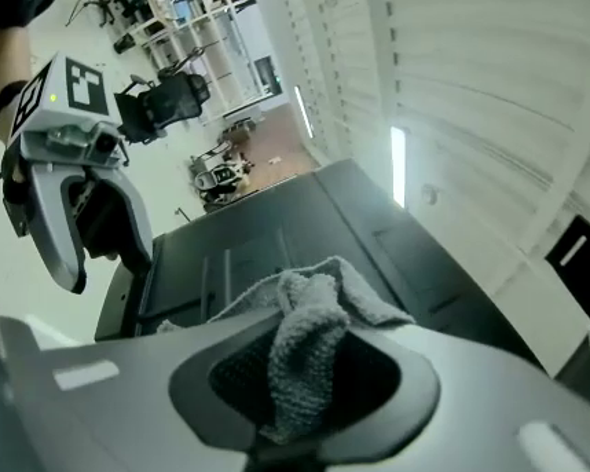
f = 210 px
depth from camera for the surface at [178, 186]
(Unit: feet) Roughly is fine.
9 ft

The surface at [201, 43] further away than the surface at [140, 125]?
yes

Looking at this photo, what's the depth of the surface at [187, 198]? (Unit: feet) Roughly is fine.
10 ft

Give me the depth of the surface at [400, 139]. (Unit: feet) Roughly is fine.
5 ft

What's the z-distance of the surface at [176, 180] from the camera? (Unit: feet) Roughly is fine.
9 ft

